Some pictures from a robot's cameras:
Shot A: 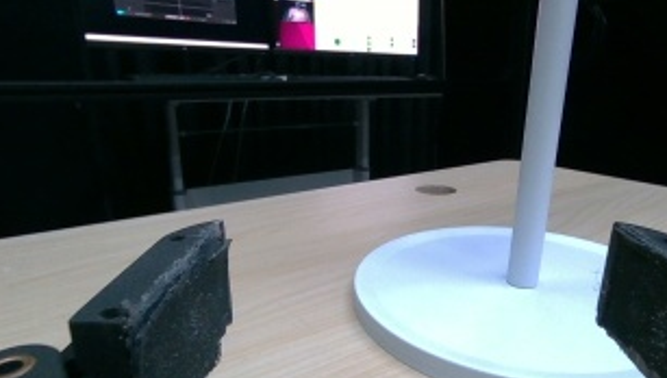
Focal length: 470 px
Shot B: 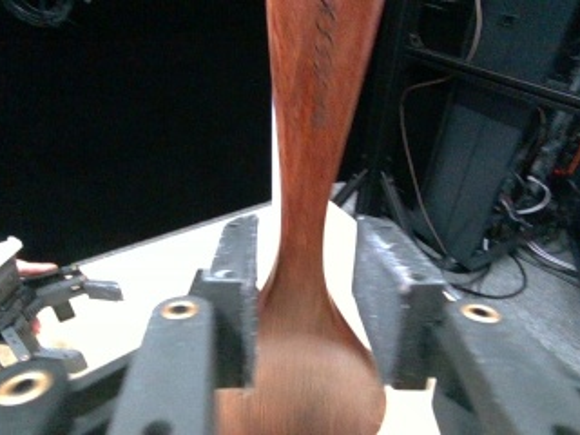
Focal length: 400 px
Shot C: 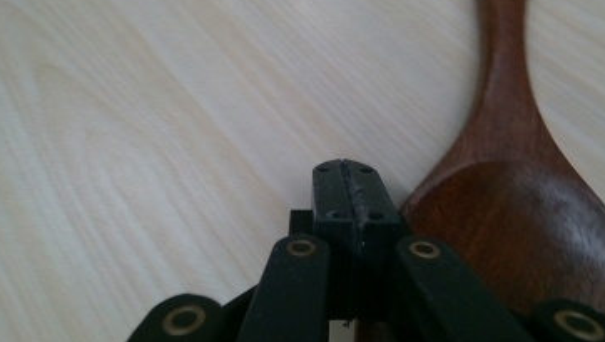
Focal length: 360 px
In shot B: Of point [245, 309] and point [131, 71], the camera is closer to point [245, 309].
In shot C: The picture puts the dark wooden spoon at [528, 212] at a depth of 8.8 centimetres.
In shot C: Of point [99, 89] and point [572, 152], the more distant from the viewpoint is point [99, 89].
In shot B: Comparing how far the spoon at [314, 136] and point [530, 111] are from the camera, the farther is point [530, 111].
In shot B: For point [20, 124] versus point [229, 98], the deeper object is point [229, 98].
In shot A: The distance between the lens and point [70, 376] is 6.9 centimetres.
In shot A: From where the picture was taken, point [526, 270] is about 27.2 centimetres away.
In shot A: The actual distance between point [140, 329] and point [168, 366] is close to 1.3 centimetres.
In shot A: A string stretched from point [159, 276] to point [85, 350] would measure 1.5 centimetres.
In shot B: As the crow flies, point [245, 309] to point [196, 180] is 113.3 centimetres.
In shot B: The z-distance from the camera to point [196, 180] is 116.4 centimetres.
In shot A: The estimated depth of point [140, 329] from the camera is 6.9 centimetres.
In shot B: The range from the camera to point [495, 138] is 122.7 centimetres.
